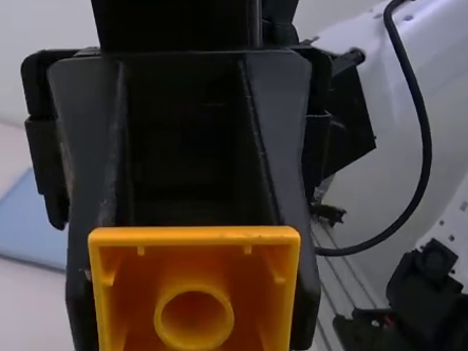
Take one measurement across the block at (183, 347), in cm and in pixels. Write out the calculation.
True size ≈ 3.2 cm
Edges: (99, 347), (288, 347)
Size in the image = 288 − 99 = 189 px
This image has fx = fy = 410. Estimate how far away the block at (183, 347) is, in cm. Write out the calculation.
Depth = focal length × true size / size in the image = 410 × 3.2 / 189 = 6.9 cm
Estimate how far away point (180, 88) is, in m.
0.126
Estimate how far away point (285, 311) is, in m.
0.067
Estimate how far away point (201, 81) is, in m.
0.125
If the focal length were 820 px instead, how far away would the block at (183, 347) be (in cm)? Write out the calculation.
Depth = focal length × true size / size in the image = 820 × 3.2 / 189 = 13.9 cm
